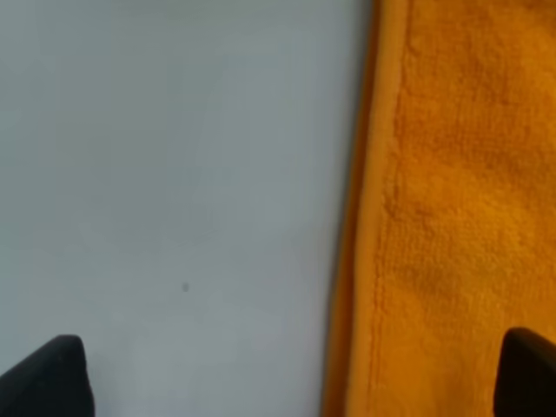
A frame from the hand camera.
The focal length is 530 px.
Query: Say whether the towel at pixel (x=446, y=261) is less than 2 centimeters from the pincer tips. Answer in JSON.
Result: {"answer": false}
